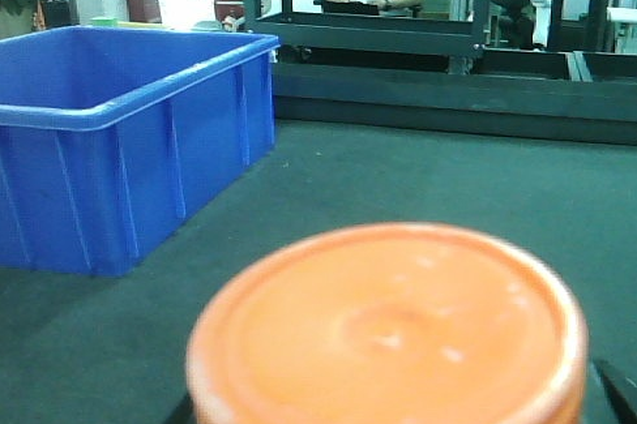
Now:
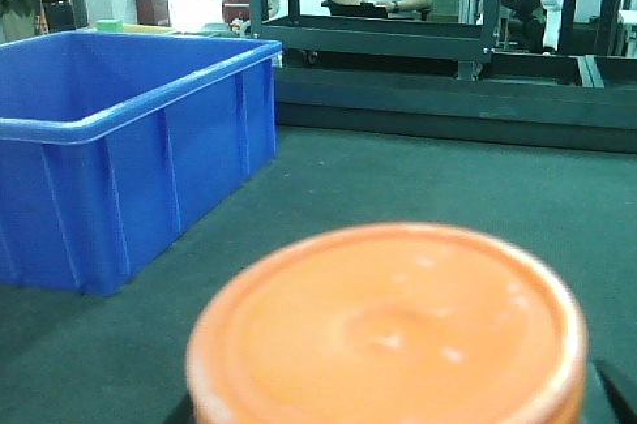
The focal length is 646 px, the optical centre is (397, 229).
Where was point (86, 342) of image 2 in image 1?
[99, 320]
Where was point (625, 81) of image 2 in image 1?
[614, 76]
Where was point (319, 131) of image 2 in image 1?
[315, 124]
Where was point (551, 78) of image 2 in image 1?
[541, 74]
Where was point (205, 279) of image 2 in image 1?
[210, 263]
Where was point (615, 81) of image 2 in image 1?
[603, 76]
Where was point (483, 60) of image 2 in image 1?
[474, 56]
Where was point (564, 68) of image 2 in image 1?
[554, 64]
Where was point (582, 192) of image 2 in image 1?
[572, 181]
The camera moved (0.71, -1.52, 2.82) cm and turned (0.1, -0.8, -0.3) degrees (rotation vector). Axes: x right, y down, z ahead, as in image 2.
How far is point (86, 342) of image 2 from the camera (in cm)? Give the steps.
Same point in image 1: (99, 320)
Lens distortion: small
Without the rotation = (99, 320) rotated by (-0.1, 0.8, 0.3) degrees = (109, 319)
Disparity in x = 109 − 86 = 23 px
Pixels from centre = 109 − 397 = -288 px
Depth = (focal length × move right − pixels from centre × move ahead) ÷ disparity = (646 × 0.71 − (-288) × 2.82) ÷ 23 = (458.66 − (-812.16)) ÷ 23 = 1270.82 ÷ 23 = 55.3 cm
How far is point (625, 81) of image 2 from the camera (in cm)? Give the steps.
Same point in image 1: (614, 76)
Lens distortion: small
Without the rotation = (614, 76) rotated by (-0.1, 0.8, 0.3) degrees = (625, 78)
Disparity in y = 78 − 81 = -3 px, too small to triangulate
Estimated depth ≈ 172.6 cm
